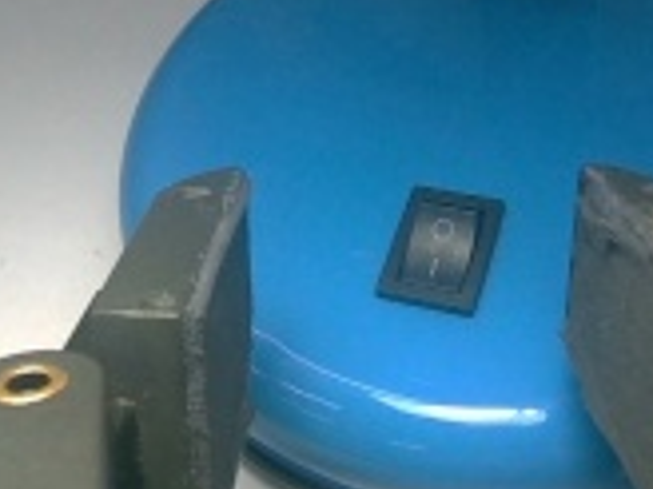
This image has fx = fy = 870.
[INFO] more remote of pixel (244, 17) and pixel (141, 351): pixel (244, 17)
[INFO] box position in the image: not found
